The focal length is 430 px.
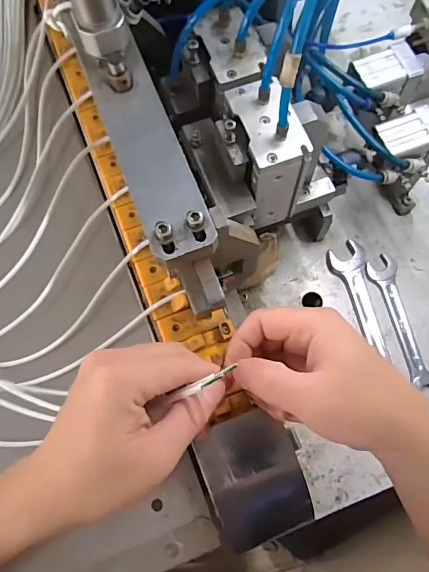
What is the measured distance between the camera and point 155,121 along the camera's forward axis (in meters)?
0.29

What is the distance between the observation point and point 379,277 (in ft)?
1.53

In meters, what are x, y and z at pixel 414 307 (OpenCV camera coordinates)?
(0.216, 0.024, 0.450)

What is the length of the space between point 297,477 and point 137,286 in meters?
0.19

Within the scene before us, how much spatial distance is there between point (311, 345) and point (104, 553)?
20.1 centimetres

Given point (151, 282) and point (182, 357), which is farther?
point (151, 282)

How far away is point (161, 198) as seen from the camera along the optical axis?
268 mm

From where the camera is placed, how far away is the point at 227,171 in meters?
0.34

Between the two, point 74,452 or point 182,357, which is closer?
point 74,452

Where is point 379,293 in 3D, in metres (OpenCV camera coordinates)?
(0.181, 0.010, 0.458)

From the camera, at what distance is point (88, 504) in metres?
0.21

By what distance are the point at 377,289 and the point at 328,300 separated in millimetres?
55

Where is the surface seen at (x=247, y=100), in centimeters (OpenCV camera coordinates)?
(2.4, -13.3, 31.9)

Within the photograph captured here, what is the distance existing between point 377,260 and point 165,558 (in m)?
0.36

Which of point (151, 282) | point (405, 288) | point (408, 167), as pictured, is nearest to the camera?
point (151, 282)

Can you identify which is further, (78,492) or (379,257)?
(379,257)

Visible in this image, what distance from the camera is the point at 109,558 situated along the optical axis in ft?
0.91

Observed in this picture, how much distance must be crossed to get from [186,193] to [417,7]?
41.5cm

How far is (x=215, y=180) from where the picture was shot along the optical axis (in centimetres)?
33.5

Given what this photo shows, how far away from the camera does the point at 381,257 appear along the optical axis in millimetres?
475

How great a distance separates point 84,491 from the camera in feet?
0.67

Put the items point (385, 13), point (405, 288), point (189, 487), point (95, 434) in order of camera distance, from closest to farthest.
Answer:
point (95, 434) < point (189, 487) < point (405, 288) < point (385, 13)

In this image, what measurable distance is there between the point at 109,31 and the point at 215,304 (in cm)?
18.6
